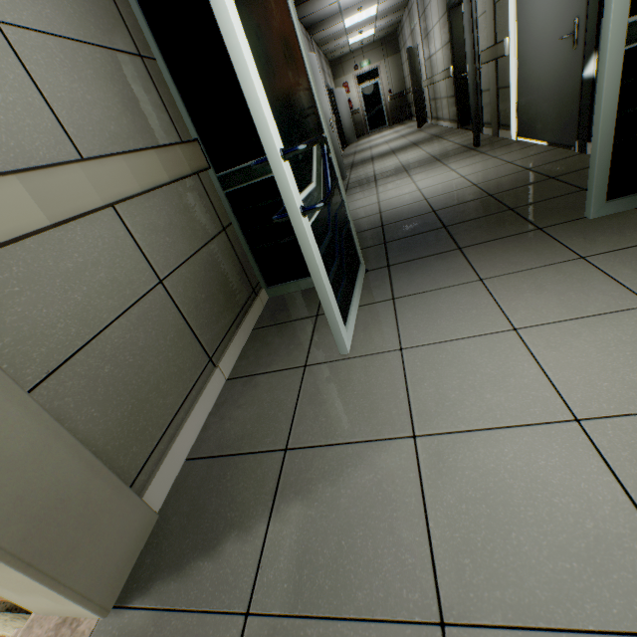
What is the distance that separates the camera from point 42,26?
119 centimetres

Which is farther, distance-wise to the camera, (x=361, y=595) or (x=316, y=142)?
(x=316, y=142)

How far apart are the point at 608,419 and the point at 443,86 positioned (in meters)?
9.35

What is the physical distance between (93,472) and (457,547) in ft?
3.59

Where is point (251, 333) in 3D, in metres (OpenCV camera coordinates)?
(-0.46, 0.11, 2.18)

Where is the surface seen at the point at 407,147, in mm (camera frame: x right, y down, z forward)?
(2050, -3927, 7328)

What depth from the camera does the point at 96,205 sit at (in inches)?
47.0

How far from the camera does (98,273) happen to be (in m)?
1.21

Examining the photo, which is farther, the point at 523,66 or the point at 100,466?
the point at 523,66

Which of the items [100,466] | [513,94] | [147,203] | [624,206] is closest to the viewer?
[100,466]

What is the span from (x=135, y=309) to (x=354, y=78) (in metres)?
17.4

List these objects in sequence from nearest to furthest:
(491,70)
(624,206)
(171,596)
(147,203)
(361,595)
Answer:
(361,595), (171,596), (147,203), (624,206), (491,70)

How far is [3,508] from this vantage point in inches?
31.0

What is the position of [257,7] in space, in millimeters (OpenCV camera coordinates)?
(-239, -1215, 1244)

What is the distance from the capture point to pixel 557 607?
27.0 inches

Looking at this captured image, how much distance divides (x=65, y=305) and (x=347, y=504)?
1136mm

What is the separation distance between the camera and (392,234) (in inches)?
115

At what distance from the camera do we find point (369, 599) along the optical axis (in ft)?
2.62

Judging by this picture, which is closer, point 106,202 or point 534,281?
point 106,202

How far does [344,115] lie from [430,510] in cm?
1483

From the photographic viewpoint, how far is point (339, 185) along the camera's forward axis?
2.08 m

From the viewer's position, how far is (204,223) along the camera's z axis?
197cm

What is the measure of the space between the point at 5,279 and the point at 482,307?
187 cm
